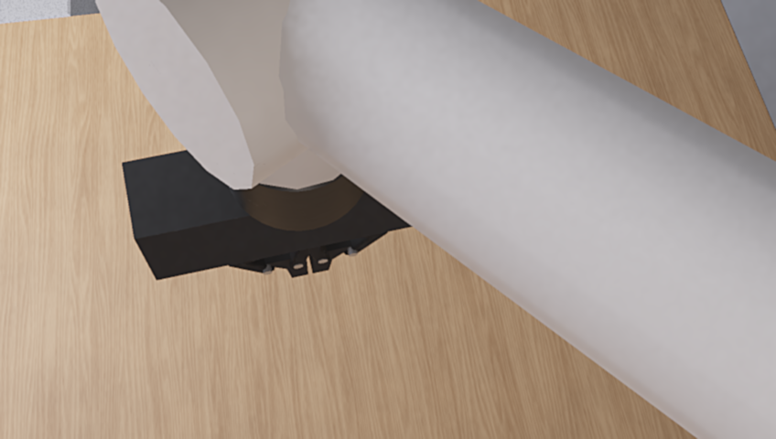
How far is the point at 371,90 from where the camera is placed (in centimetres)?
24.8

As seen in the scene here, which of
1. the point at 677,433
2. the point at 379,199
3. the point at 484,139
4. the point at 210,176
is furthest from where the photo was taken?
the point at 677,433

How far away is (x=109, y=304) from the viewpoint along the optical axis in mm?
914

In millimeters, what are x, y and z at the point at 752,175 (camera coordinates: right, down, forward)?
(75, -9, 207)

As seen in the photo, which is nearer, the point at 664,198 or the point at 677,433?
the point at 664,198

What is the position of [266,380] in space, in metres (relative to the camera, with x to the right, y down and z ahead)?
(-0.106, 0.140, 0.878)

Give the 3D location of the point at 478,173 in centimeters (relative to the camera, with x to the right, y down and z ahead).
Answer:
(2.0, -1.0, 22.9)

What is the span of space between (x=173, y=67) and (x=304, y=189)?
92mm

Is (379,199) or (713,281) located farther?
(379,199)

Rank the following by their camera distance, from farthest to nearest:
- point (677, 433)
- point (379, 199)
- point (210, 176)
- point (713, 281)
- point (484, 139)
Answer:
point (677, 433) > point (210, 176) > point (379, 199) > point (484, 139) > point (713, 281)

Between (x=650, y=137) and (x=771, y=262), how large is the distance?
3.9cm

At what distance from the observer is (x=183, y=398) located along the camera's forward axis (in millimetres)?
869

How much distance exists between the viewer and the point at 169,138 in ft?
3.306

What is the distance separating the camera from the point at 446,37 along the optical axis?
24.5cm

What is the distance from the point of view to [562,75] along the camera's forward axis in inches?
9.10

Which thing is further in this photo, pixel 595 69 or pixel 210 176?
pixel 210 176

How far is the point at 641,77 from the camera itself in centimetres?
105.5

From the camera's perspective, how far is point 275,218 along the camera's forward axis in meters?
0.392

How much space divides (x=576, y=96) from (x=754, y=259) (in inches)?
2.19

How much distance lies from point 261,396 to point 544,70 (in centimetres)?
68.0

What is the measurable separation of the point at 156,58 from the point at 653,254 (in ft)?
0.524

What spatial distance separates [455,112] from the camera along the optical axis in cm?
23.4

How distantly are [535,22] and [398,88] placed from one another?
2.892 ft
